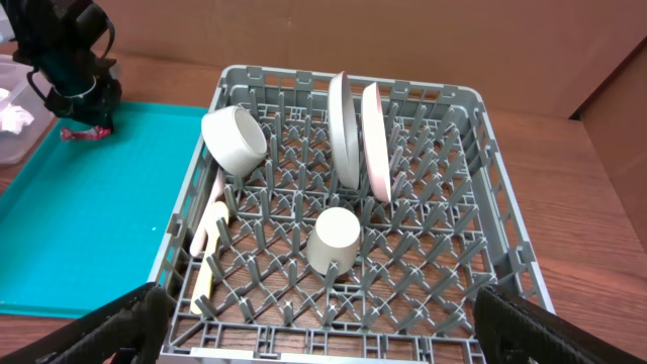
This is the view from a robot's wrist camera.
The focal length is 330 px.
<question>How far should you strafe to line up with the white plate at (342, 122)?</question>
<answer>right by 0.026 metres</answer>
<question>Need depth of the white plate at (342, 122) from the camera.</question>
<answer>0.429 metres</answer>
